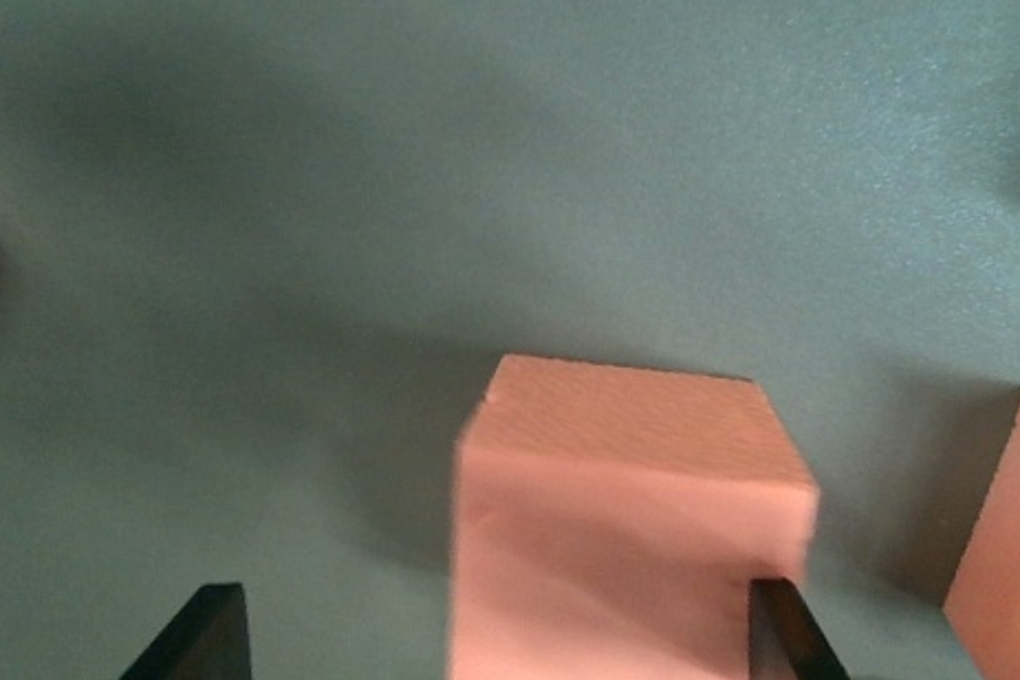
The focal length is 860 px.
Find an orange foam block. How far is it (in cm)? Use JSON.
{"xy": [626, 494], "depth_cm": 13.7}
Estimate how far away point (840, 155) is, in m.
0.184
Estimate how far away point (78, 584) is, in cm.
22.0
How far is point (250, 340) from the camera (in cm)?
20.4
